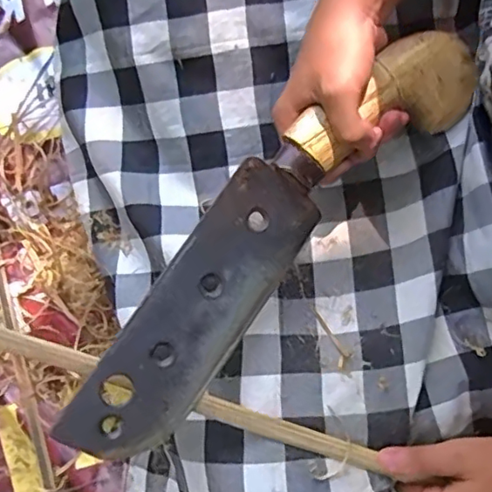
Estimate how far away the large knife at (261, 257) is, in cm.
39.0
